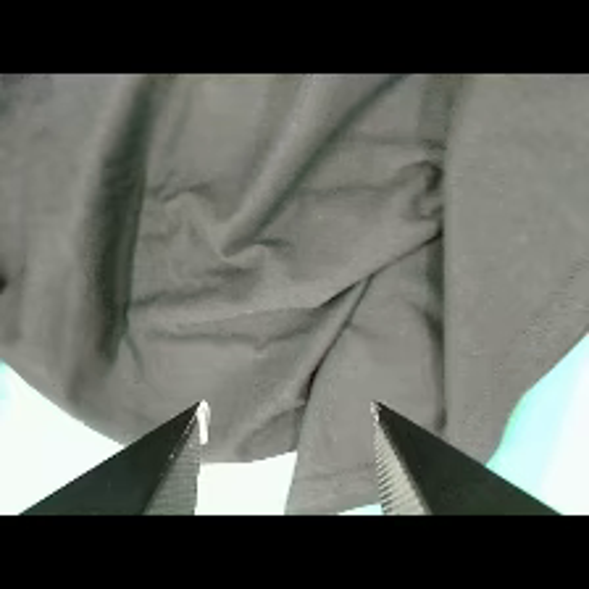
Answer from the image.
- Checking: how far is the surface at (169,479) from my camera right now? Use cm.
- Approximately 13.0cm.
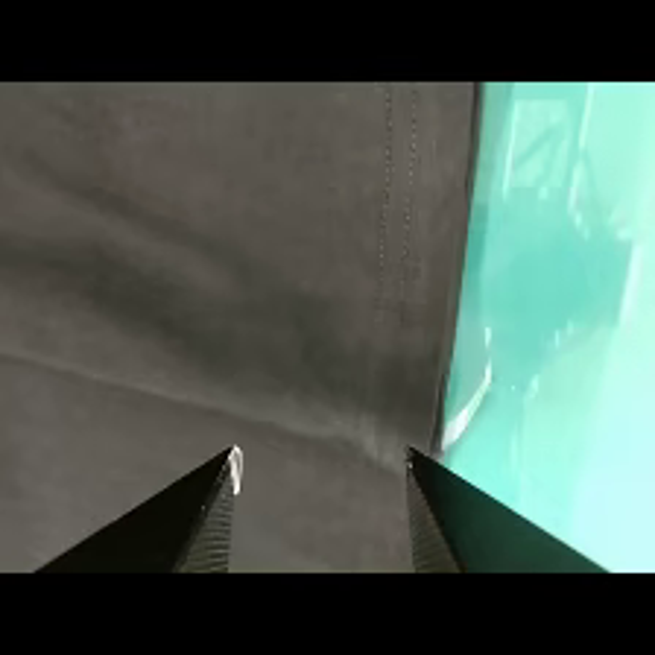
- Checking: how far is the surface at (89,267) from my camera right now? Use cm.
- Approximately 23.3cm.
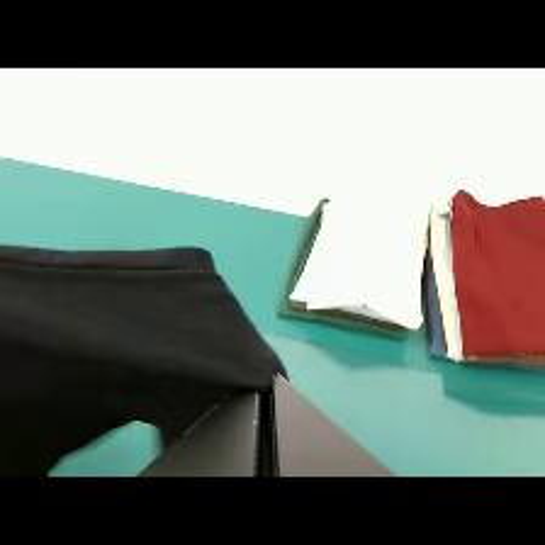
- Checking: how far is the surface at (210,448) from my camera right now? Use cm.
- Approximately 11.5cm.
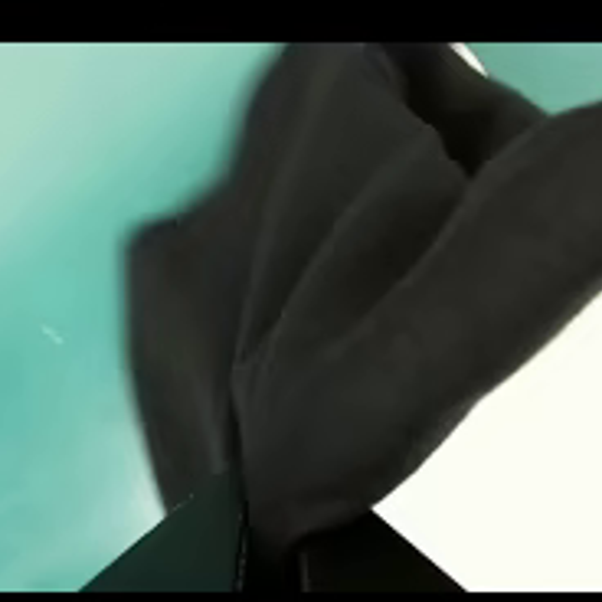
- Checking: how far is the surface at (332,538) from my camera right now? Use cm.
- Approximately 12.1cm.
